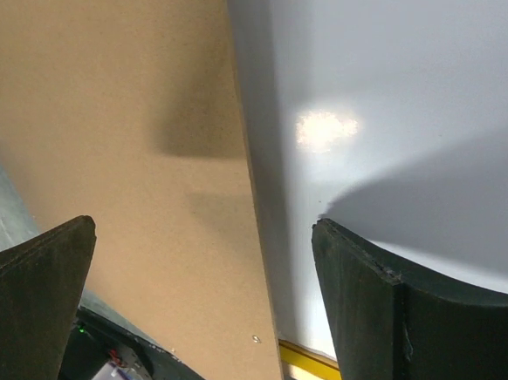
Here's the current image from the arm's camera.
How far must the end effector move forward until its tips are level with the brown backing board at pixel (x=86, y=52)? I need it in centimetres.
8.4

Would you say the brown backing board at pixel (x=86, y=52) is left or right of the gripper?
left

